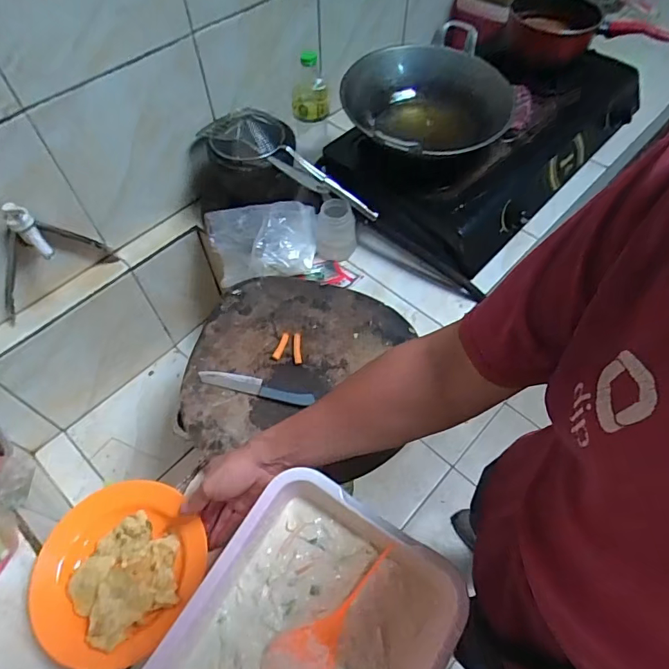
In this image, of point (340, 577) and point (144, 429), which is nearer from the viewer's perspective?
point (340, 577)

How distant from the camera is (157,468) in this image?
994 millimetres

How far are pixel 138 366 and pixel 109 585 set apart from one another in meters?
0.560

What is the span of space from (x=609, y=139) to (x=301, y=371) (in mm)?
872

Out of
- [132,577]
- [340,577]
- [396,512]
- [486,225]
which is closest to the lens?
[340,577]

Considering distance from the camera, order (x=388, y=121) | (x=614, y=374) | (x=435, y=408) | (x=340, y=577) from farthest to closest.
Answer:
(x=388, y=121)
(x=340, y=577)
(x=435, y=408)
(x=614, y=374)

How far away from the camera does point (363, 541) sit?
0.523 m

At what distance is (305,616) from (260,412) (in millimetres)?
270

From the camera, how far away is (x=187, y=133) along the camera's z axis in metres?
0.886

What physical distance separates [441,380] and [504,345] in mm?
85

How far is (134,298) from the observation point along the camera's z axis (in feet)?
3.135

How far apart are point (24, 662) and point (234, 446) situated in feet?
1.139

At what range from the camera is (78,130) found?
725mm

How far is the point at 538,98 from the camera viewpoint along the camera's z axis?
3.092 ft

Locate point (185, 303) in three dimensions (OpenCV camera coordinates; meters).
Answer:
(-0.337, -0.071, 1.053)

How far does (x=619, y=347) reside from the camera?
0.294 meters

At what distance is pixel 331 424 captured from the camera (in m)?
0.497

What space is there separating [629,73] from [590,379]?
1012mm

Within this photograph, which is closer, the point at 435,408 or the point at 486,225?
the point at 435,408

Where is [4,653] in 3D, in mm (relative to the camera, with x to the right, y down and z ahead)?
(-403, 390, 569)

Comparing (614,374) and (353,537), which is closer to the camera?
(614,374)

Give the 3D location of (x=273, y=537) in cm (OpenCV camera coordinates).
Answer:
(-7.1, 23.3, 53.5)

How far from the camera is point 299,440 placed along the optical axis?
1.698 feet
